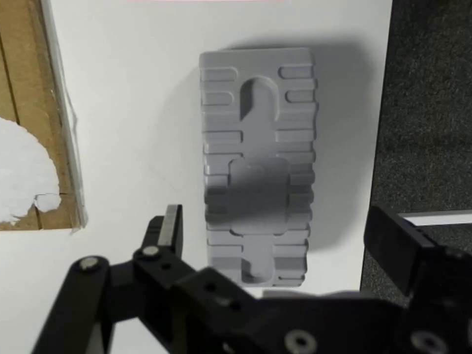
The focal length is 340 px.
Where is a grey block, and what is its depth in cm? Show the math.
Pixel: (258, 82)
Opposite edges: (204, 170), (311, 166)
Size in pixels = sqrt((311 - 204)^2 + (170 - 166)^2) = 107 px
Physical size ≈ 5.0 cm
Distance = focal length * physical size / size in pixels = 340 * 5.0 / 107 = 15.9 cm
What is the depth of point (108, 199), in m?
0.226
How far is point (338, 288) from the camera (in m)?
0.244
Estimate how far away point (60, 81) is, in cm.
20.2
